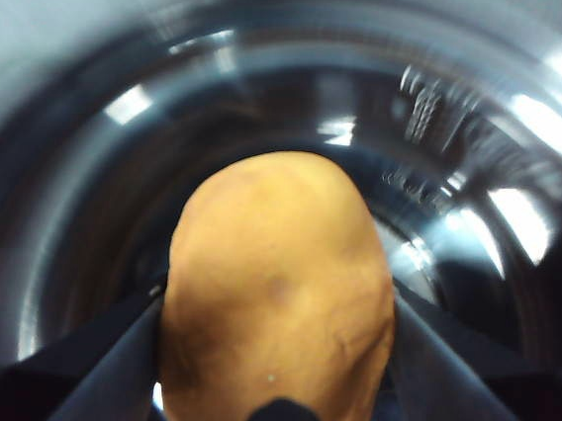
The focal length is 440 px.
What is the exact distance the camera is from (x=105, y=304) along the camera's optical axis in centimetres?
19.2

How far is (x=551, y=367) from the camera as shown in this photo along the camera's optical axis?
158 mm

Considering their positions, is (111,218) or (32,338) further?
(111,218)

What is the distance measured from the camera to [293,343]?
8.8 centimetres

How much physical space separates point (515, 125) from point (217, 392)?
119 millimetres

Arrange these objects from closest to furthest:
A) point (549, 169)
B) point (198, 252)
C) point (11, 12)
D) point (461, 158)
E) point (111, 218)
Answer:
point (198, 252) → point (549, 169) → point (461, 158) → point (111, 218) → point (11, 12)

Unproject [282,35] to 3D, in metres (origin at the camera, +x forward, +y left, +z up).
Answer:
(0.155, -0.001, 0.062)

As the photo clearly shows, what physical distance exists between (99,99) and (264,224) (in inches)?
4.17

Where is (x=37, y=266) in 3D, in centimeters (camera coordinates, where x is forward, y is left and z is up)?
(16.6, 9.1, -2.1)

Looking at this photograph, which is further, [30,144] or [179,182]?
[179,182]

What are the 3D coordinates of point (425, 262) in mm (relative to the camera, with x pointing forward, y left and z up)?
(204, -66, -23)

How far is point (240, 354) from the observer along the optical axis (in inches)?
3.55

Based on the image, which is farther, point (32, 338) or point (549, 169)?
point (32, 338)

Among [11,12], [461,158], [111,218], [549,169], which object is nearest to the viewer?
[549,169]

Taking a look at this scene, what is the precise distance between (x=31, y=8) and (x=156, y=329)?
344 millimetres

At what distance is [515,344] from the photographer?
0.174 metres

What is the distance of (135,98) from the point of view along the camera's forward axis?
16.9cm

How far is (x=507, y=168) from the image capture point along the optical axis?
15.2 centimetres

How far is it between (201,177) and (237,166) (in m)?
0.086

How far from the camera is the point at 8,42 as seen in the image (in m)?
0.342

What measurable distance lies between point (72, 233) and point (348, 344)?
5.02 inches

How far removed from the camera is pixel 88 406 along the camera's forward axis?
8.3 centimetres
